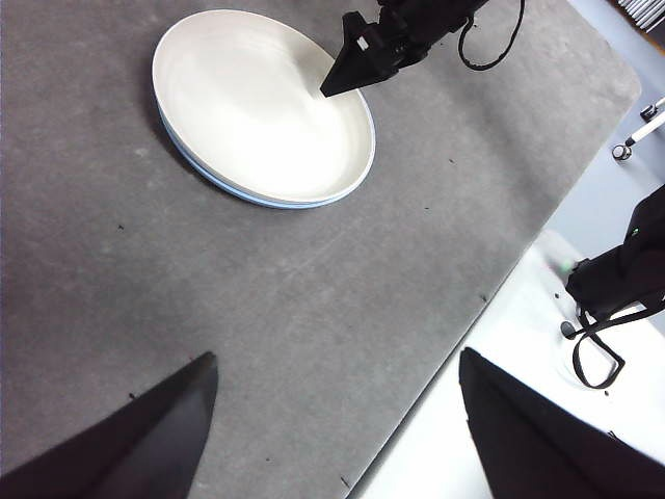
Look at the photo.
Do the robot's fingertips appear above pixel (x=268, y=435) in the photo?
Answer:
yes
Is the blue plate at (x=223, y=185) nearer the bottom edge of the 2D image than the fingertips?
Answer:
no
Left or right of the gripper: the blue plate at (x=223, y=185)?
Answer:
left
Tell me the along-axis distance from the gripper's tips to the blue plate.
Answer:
27.2 cm
